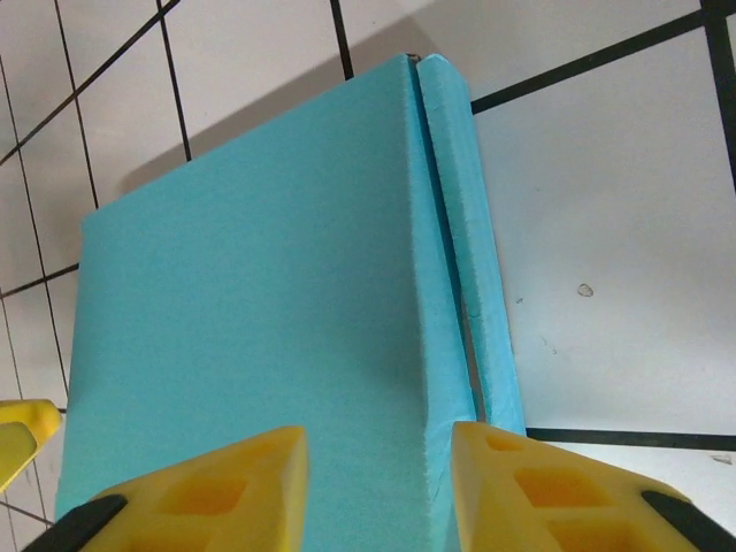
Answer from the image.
<question>I'm trying to figure out if the point at column 499, row 21 or the point at column 451, row 519 is closer to the camera. Which?</question>
<answer>the point at column 451, row 519</answer>
<question>Find the depth of the point at column 336, row 313. I need it in centimetres.</question>
<answer>12.2 centimeters</answer>
<question>How far back from the lens is the point at column 566, row 255? I need it in centimetres.</question>
<answer>12.6 centimeters</answer>
<question>In the actual world, the point at column 251, row 192 is how far from the point at column 336, row 313? I need it in centimetres.</question>
<answer>5.5 centimeters</answer>
